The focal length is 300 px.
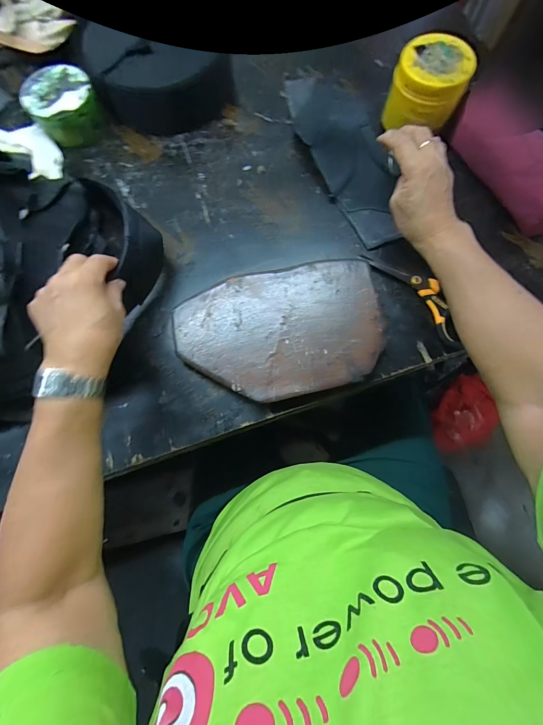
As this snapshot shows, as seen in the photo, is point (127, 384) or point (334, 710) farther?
point (127, 384)

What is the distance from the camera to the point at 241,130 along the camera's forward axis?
49.7 cm

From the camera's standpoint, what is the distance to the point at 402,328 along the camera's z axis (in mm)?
409

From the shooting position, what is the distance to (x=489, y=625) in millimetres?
177

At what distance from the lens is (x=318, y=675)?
0.183 metres

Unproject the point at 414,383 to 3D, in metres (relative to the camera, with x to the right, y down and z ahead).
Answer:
(0.298, 0.043, 0.636)

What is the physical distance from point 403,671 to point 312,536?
10.5cm

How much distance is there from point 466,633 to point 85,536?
29.1 centimetres

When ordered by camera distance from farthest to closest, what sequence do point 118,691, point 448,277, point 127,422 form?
point 127,422 > point 448,277 > point 118,691

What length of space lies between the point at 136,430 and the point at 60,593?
172 millimetres

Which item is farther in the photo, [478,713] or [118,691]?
[118,691]

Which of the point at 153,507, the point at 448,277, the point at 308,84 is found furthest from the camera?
the point at 153,507

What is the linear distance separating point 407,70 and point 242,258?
1.089 ft

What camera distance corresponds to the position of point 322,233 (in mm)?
451

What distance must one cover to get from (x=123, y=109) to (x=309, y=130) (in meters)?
0.299

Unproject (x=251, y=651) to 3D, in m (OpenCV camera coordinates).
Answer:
(-0.013, 0.186, 0.196)

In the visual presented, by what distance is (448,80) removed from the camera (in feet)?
1.302

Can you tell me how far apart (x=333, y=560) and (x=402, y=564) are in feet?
0.169

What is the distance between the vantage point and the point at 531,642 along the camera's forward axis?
16.4 centimetres

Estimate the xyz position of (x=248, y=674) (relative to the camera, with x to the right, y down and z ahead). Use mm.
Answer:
(-14, 191, 187)

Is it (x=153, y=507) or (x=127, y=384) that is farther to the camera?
(x=153, y=507)

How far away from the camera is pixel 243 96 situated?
51.8 cm

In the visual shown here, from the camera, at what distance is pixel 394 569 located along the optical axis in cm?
22.3
